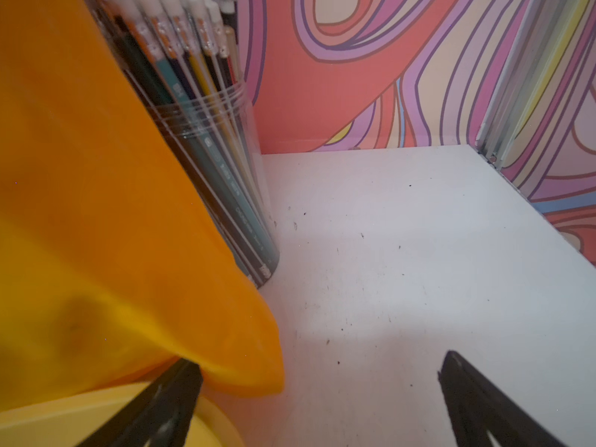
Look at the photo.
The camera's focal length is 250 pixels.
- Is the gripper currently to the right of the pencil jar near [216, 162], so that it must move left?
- yep
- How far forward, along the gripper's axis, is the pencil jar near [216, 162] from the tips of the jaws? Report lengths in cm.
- Around 8.7 cm forward.
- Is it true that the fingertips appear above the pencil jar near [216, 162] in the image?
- Nope.
